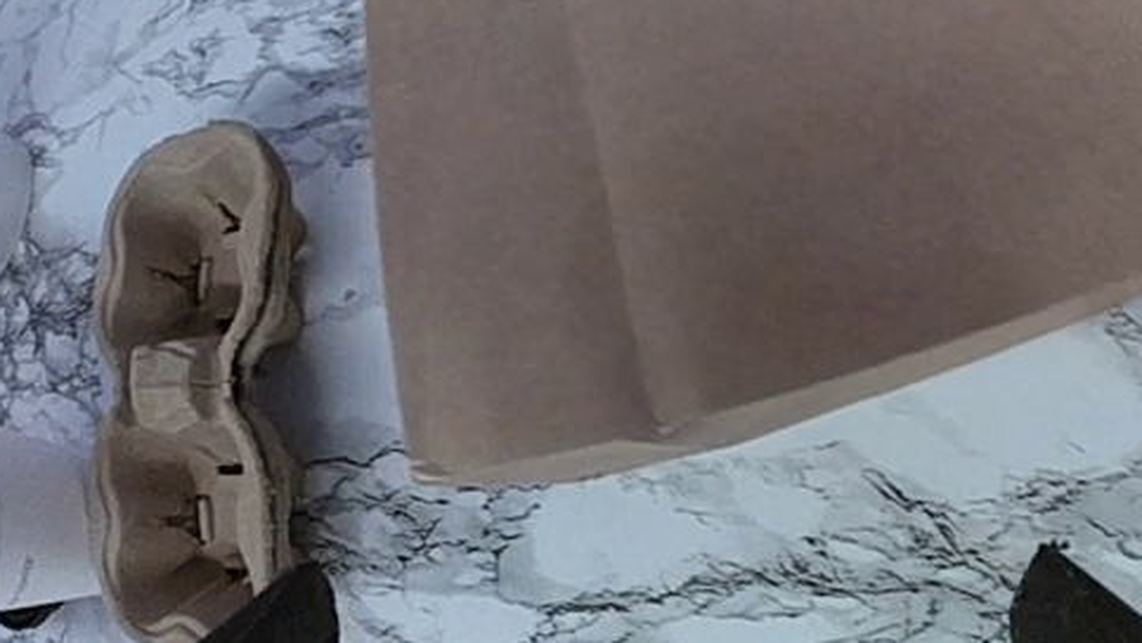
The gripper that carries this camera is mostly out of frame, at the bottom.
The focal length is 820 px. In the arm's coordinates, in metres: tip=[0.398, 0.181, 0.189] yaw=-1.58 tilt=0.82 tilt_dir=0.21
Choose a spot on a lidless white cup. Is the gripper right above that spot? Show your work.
Lidless white cup: pixel (8, 490)
Spot straight below the gripper: (795, 533)
Error right in the picture ≈ -0.278 m
Error up in the picture ≈ -0.005 m, after correcting for the viewing angle (in raw pixels, the point is above the landing spot)
Picture right, in the arm's axes = (cos(yaw), sin(yaw)) = (cos(-1.58), sin(-1.58)) = (-0.009, -1.000)
Picture up, in the arm's axes = (-sin(yaw), cos(yaw)) = (1.000, -0.009)
Move = error right × picture right + error up × picture up = -0.278 × (-0.009, -1.000) + (-0.005) × (1.000, -0.009) = (-0.002, 0.278) m
Target = tip + move = (0.398, 0.181) + (-0.002, 0.278) = (0.396, 0.459) m
Distance to move = √((-0.002)² + 0.278²) = 0.278 m
Lined up (within 0.02 m)? 0.278 ≥ 0.02, so no
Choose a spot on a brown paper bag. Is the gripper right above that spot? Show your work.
Brown paper bag: pixel (854, 13)
Spot straight below the gripper: (795, 533)
Error right in the picture ≈ 0.030 m
Error up in the picture ≈ 0.120 m
Picture right, in the arm's axes = (cos(yaw), sin(yaw)) = (cos(-1.58), sin(-1.58)) = (-0.009, -1.000)
Picture up, in the arm's axes = (-sin(yaw), cos(yaw)) = (1.000, -0.009)
Move = error right × picture right + error up × picture up = 0.030 × (-0.009, -1.000) + 0.120 × (1.000, -0.009) = (0.120, -0.031) m
Target = tip + move = (0.398, 0.181) + (0.120, -0.031) = (0.518, 0.150) m
Distance to move = √(0.120² + (-0.031)²) = 0.124 m
Lined up (within 0.02 m)? 0.124 ≥ 0.02, so no
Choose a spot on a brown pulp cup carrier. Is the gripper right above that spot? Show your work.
Brown pulp cup carrier: pixel (197, 478)
Spot straight below the gripper: (795, 533)
Error right in the picture ≈ -0.251 m
Error up in the picture ≈ 0.011 m
Picture right, in the arm's axes = (cos(yaw), sin(yaw)) = (cos(-1.58), sin(-1.58)) = (-0.009, -1.000)
Picture up, in the arm's axes = (-sin(yaw), cos(yaw)) = (1.000, -0.009)
Move = error right × picture right + error up × picture up = -0.251 × (-0.009, -1.000) + 0.011 × (1.000, -0.009) = (0.013, 0.251) m
Target = tip + move = (0.398, 0.181) + (0.013, 0.251) = (0.411, 0.432) m
Distance to move = √(0.013² + 0.251²) = 0.251 m
Lined up (within 0.02 m)? 0.251 ≥ 0.02, so no
